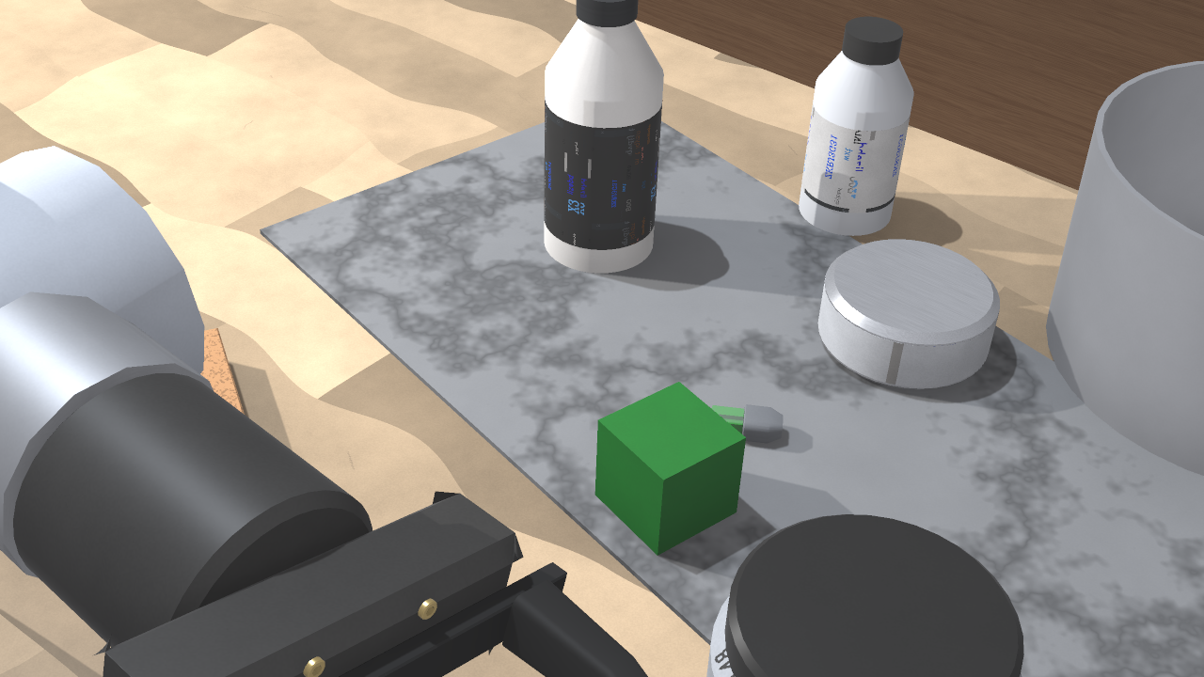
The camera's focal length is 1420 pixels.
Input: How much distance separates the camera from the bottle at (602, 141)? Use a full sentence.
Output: The range from the camera to the bottle at (602, 141) is 70.2 centimetres.
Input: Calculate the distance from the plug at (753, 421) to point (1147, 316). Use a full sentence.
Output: Going straight from the plug at (753, 421) to point (1147, 316) covers 17.9 centimetres.
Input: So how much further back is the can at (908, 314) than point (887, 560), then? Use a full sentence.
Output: From the camera, the can at (908, 314) is more distant than point (887, 560) by 26.6 centimetres.
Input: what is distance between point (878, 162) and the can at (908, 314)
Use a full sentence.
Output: distance from point (878, 162) to the can at (908, 314) is roughly 11.9 centimetres
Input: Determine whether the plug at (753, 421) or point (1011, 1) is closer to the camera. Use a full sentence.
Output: Looking at the plug at (753, 421) and point (1011, 1), the camera sits closer to the plug at (753, 421).
